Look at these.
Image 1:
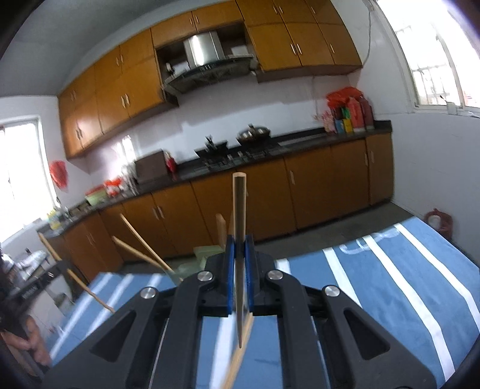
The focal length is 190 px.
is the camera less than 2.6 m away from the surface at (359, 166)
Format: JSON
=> {"value": true}
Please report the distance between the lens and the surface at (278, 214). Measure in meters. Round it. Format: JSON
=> {"value_m": 1.5}
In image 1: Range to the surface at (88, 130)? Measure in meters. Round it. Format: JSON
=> {"value_m": 1.5}
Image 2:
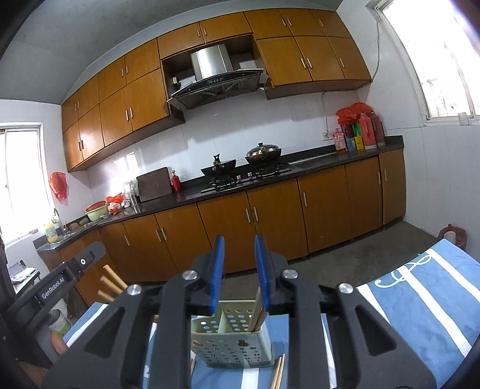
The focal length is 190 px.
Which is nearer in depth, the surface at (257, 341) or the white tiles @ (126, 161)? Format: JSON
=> {"value": "surface at (257, 341)"}
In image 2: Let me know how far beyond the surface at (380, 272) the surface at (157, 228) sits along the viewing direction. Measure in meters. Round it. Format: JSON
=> {"value_m": 0.5}
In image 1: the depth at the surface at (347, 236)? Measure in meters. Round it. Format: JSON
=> {"value_m": 1.4}
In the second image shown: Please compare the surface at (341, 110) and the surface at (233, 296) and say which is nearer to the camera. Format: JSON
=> {"value": "surface at (233, 296)"}
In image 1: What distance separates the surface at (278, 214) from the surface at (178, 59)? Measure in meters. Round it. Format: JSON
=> {"value_m": 2.0}
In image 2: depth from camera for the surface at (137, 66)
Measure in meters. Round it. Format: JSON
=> {"value_m": 1.3}
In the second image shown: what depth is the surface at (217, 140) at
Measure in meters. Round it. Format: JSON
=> {"value_m": 1.8}
